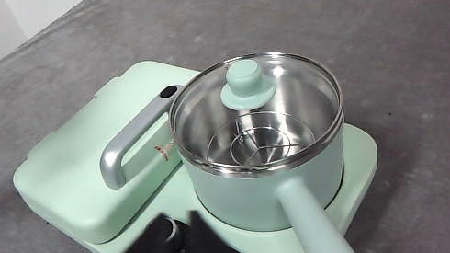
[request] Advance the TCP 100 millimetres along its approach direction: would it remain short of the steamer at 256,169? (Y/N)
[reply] Y
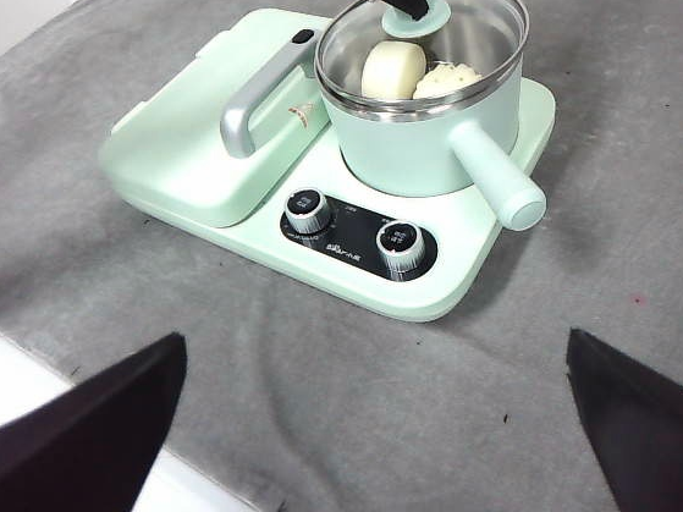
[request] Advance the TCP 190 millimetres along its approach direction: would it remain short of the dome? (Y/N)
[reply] Y
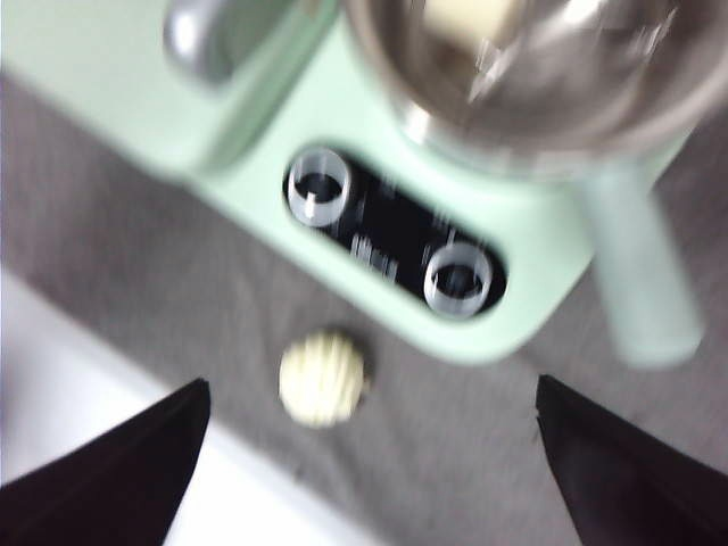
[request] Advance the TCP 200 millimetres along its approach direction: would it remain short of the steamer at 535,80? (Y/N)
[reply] N
